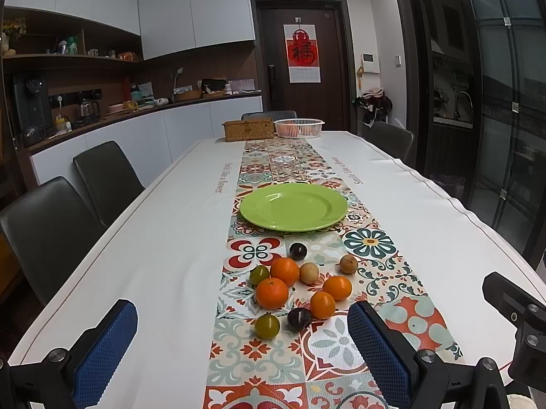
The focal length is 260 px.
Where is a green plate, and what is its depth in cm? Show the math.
Position in the image: (281, 207)
Edges: (240, 207), (346, 207)
Size in pixels = 346 − 240 = 106 px
True size ≈ 21.5 cm
Depth = focal length × true size / size in pixels = 260 × 21.5 / 106 = 52.7 cm
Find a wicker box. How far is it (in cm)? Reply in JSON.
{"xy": [257, 128], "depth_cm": 122.3}
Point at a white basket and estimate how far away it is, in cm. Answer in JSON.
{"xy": [290, 128], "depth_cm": 116.9}
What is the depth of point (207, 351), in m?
0.26
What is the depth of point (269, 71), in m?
2.24
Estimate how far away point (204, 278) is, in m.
0.37
